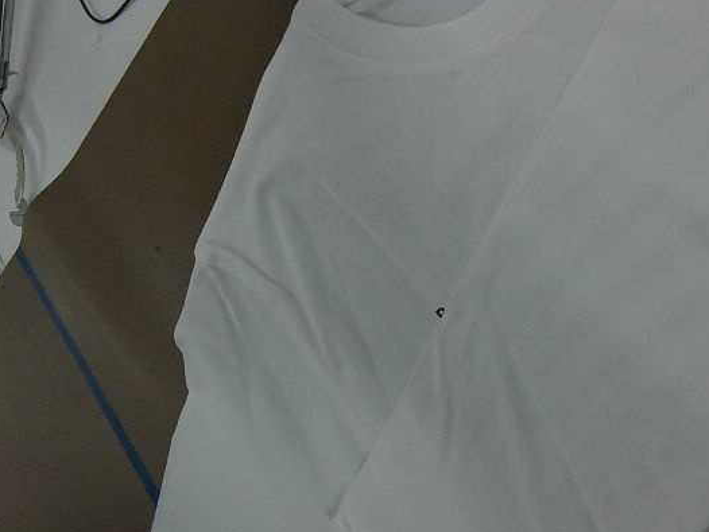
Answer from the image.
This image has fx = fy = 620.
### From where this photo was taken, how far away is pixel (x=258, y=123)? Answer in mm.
approx. 387 mm

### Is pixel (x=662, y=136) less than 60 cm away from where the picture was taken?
yes

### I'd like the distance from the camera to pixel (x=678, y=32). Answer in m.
approx. 0.270 m

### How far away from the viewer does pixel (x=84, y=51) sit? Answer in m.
approx. 0.630 m

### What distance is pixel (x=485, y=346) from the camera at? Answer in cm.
approx. 31.7 cm

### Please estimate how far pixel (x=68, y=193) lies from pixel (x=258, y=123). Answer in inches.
approx. 7.5 in

